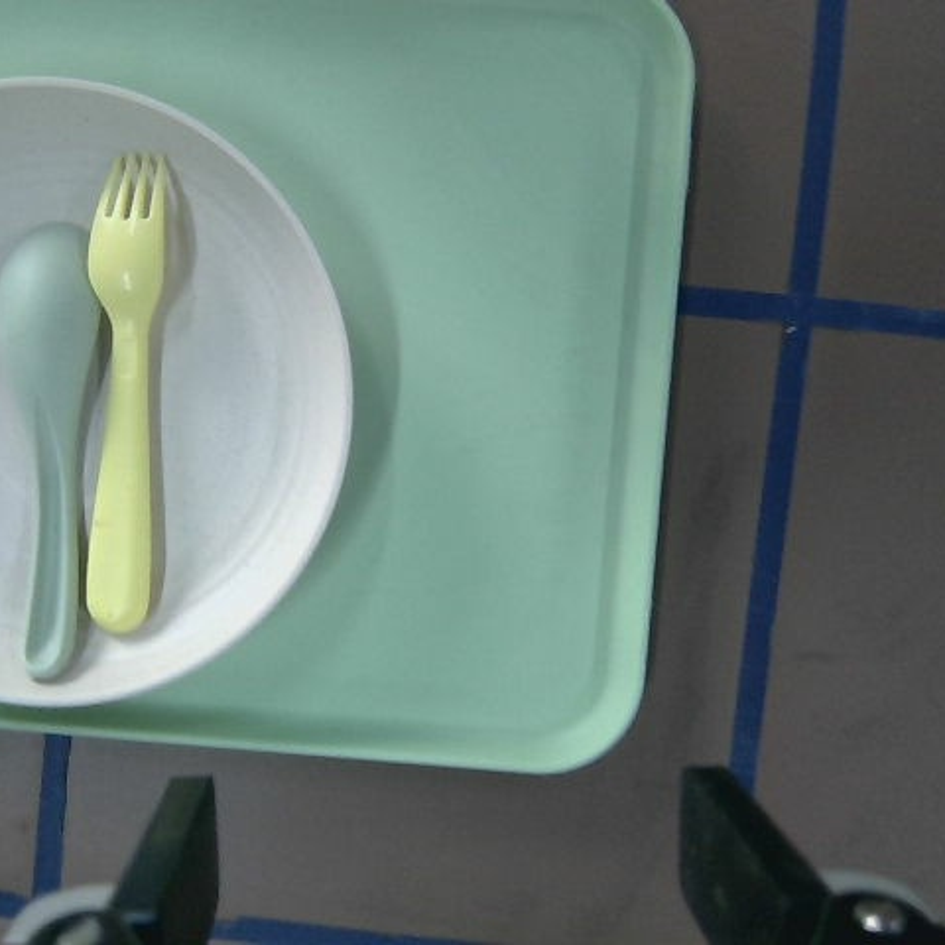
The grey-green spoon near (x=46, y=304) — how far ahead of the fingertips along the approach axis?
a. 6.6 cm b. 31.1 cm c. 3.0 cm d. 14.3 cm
d.

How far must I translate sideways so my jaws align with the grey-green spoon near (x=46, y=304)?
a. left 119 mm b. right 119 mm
a.

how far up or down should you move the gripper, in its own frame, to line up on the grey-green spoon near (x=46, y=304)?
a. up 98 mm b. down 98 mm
a.

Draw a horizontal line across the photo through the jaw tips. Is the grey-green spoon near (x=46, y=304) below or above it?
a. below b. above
b.

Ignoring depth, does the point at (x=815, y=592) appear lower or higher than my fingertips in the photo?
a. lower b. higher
b.

